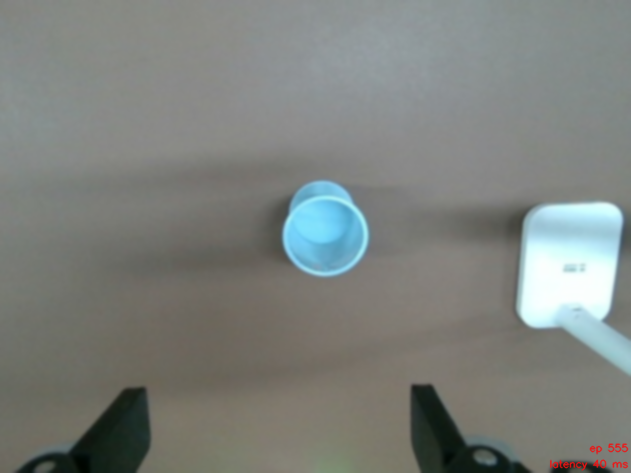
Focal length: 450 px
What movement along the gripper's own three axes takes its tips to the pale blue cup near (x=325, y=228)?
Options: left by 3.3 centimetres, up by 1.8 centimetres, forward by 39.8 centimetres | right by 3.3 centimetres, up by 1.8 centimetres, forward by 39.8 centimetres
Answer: right by 3.3 centimetres, up by 1.8 centimetres, forward by 39.8 centimetres
